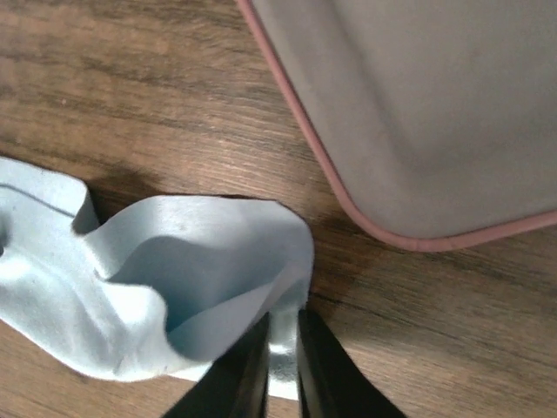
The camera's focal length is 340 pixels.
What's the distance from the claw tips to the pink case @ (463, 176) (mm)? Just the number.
62

